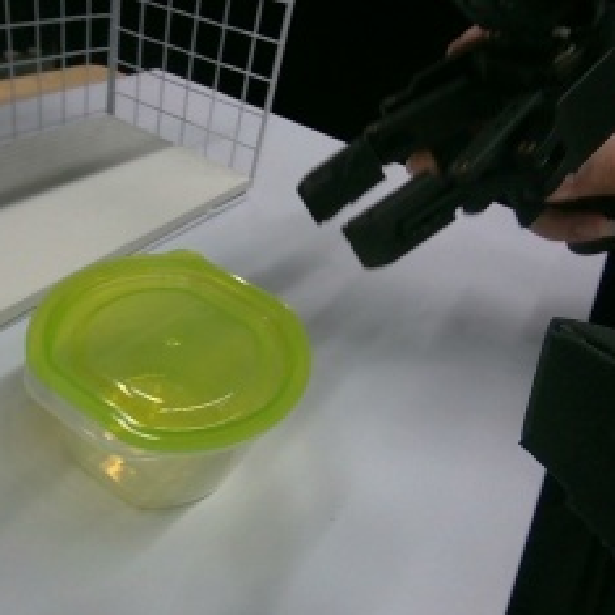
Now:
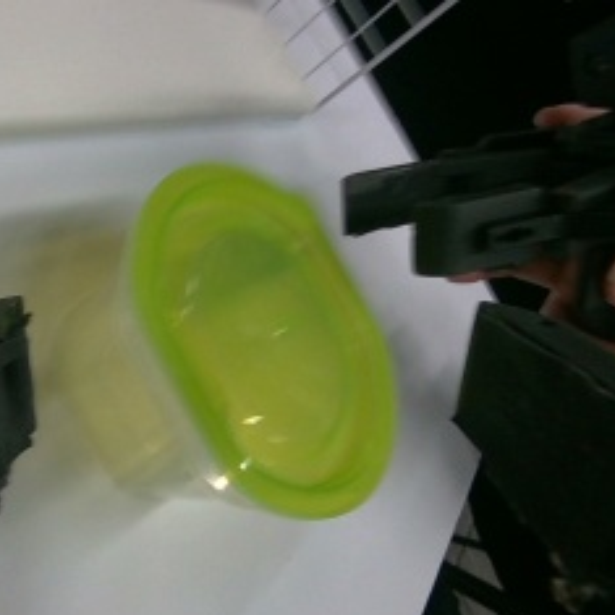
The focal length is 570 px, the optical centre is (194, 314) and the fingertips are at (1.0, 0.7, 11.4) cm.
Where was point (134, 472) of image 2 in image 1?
[154, 497]
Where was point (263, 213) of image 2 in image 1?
[144, 275]
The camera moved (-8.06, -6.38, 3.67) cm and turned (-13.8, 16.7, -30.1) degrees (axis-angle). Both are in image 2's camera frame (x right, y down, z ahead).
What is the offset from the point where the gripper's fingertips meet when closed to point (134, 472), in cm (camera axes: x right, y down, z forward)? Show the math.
Match in image 1: (154, 497)
Lens distortion: small
Corrected for the turn = (154, 497) rotated by (13.8, -16.7, 30.1) degrees = (-66, 278)
Shift in x = -66 − 134 = -200 px
Pixels from centre = -66 − 194 = -260 px
Depth = (focal length × move right − pixels from centre × move ahead) ÷ shift = (570 × (-8.06) − (-260) × 3.67) ÷ (-200) = (-4594.2 − (-954.2)) ÷ (-200) = -3640 ÷ (-200) = 18.2 cm
Right of the camera = (x − centre x) × depth ÷ focal length = (134 − 194) × 18.2 ÷ 570 = -1.9 cm
Down from the camera = (y − centre y) × depth ÷ focal length = (472 − 314) × 18.2 ÷ 570 = 5.0 cm
From the fingertips = (right, down, depth) − fingertips = (-1.9, 5.0, 18.2) − (1.0, 0.7, 11.4) = (-2.9, 4.3, 6.8) cm
Between the fingers? no
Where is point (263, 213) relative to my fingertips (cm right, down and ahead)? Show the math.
Match in image 1: (144, 275)
Lens distortion: small
Corrected for the turn = (144, 275) rotated by (13.8, -16.7, 30.1) degrees = (36, 61)
Shift in x = 36 − 263 = -227 px
Pixels from centre = 36 − 194 = -158 px
Depth = (focal length × move right − pixels from centre × move ahead) ÷ shift = (570 × (-8.06) − (-158) × 3.67) ÷ (-227) = (-4594.2 − (-579.86)) ÷ (-227) = -4014.34 ÷ (-227) = 17.7 cm
Right of the camera = (x − centre x) × depth ÷ focal length = (263 − 194) × 17.7 ÷ 570 = 2.1 cm
Down from the camera = (y − centre y) × depth ÷ focal length = (213 − 314) × 17.7 ÷ 570 = -3.1 cm
From the fingertips = (right, down, depth) − fingertips = (2.1, -3.1, 17.7) − (1.0, 0.7, 11.4) = (1.1, -3.8, 6.3) cm
Between the fingers? no
